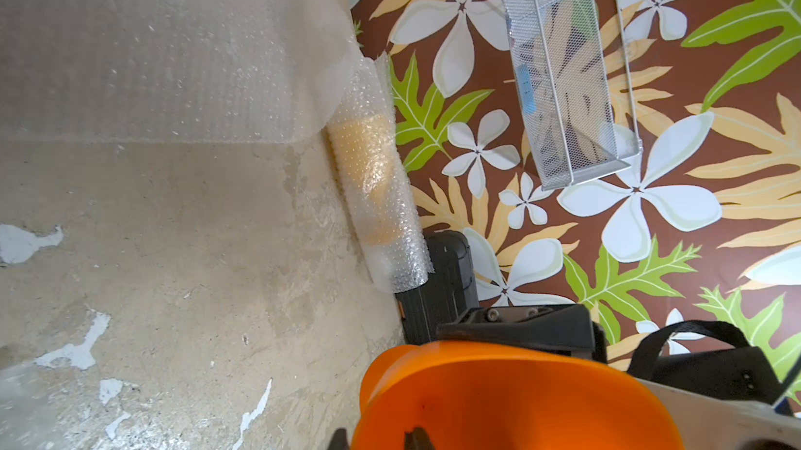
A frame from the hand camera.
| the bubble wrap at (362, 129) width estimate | 93 millimeters. |
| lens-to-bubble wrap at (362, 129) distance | 437 millimeters. |
